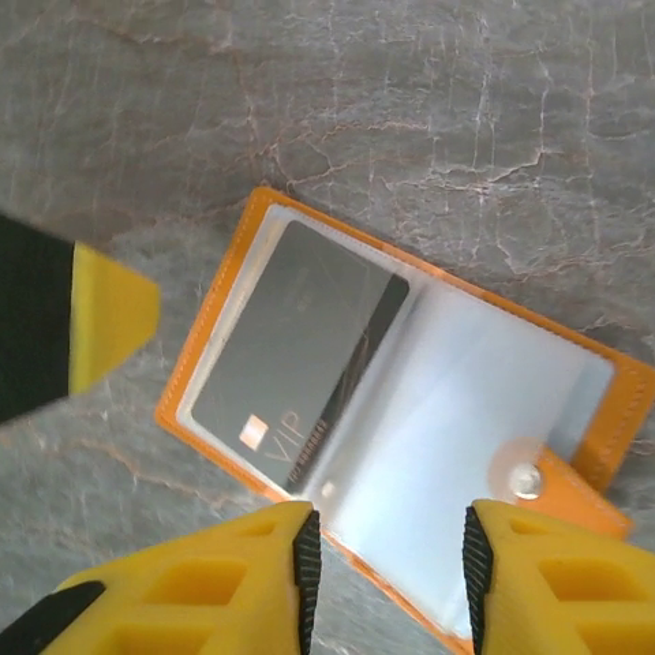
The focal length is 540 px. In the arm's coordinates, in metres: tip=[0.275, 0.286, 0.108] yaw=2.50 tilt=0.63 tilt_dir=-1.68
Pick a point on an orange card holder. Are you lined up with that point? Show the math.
Orange card holder: pixel (355, 381)
Spot straight below the gripper: (479, 454)
Error right in the image ≈ -0.042 m
Error up in the image ≈ 0.022 m
Image right, in the arm's axes = (cos(yaw), sin(yaw)) = (cos(2.50), sin(2.50)) = (-0.801, 0.598)
Image up, in the arm's axes = (-sin(yaw), cos(yaw)) = (-0.598, -0.801)
Move = error right × image right + error up × image up = -0.042 × (-0.801, 0.598) + 0.022 × (-0.598, -0.801) = (0.020, -0.043) m
Goal = tip + move = (0.275, 0.286) + (0.020, -0.043) = (0.295, 0.243) m
Length of the move = √(0.020² + (-0.043)²) = 0.047 m
Lined up (within 0.02 m)? 0.047 ≥ 0.02, so no
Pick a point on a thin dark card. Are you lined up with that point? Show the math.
Thin dark card: pixel (319, 313)
Spot straight below the gripper: (479, 454)
Error right in the image ≈ -0.056 m
Error up in the image ≈ 0.047 m
Image right, in the arm's axes = (cos(yaw), sin(yaw)) = (cos(2.50), sin(2.50)) = (-0.801, 0.598)
Image up, in the arm's axes = (-sin(yaw), cos(yaw)) = (-0.598, -0.801)
Move = error right × image right + error up × image up = -0.056 × (-0.801, 0.598) + 0.047 × (-0.598, -0.801) = (0.017, -0.071) m
Goal = tip + move = (0.275, 0.286) + (0.017, -0.071) = (0.292, 0.215) m
Length of the move = √(0.017² + (-0.071)²) = 0.073 m
Lined up (within 0.02 m)? 0.073 ≥ 0.02, so no
